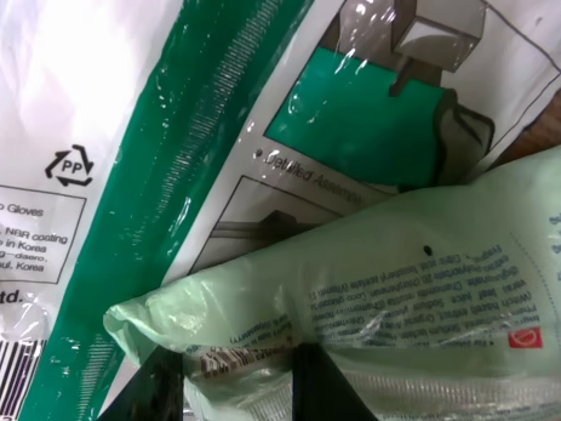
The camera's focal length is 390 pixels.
To face the package at pixel (x=84, y=163) head-on, the hand should translate 29 millimetres left and 49 millimetres up.
Seen from the wrist camera, the pale green plastic packet at pixel (x=454, y=289) sits off the gripper axis vertically, at 24 millimetres up.
The side of the gripper that the pale green plastic packet at pixel (x=454, y=289) is on is the right.
